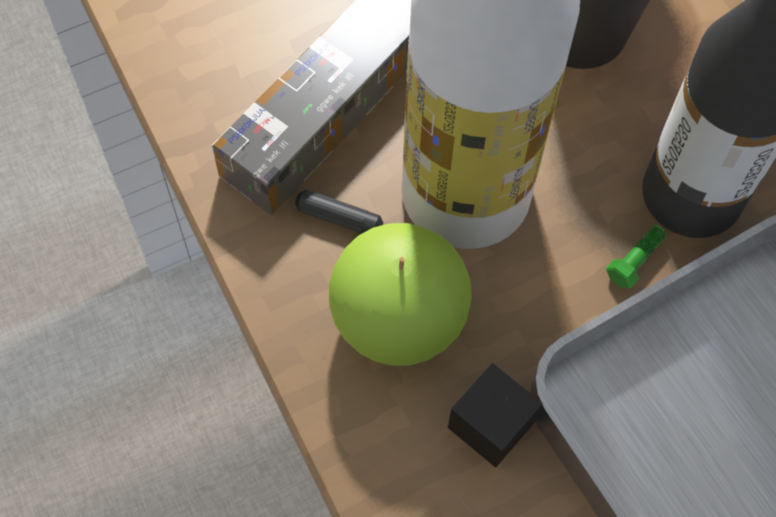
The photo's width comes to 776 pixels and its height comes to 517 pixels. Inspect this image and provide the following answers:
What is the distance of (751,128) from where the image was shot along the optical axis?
1.991 ft

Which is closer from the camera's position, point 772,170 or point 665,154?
point 665,154

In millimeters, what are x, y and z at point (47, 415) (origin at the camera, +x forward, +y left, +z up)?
(1643, 449, -207)

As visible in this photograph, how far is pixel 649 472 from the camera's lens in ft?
2.162

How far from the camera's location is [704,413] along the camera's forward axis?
0.673 meters

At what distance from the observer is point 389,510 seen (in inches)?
25.66

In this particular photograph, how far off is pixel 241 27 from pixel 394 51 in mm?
110

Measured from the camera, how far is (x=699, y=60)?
60.5cm

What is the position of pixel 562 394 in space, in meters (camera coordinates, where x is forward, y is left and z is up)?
(0.676, -0.094, -0.074)

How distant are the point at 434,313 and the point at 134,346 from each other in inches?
44.01

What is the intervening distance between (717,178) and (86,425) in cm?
116.5

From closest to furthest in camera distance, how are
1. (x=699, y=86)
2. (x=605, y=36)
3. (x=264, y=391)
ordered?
(x=699, y=86) → (x=605, y=36) → (x=264, y=391)

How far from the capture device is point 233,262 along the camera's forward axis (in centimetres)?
70.9

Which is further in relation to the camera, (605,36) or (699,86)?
(605,36)

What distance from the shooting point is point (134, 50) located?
2.519 feet

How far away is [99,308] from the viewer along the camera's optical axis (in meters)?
1.707

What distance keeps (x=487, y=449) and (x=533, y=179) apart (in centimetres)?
14.7

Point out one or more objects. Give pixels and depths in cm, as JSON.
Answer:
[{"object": "bolt", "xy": [634, 258], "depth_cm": 70.0}, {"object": "block", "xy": [494, 414], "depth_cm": 63.9}]
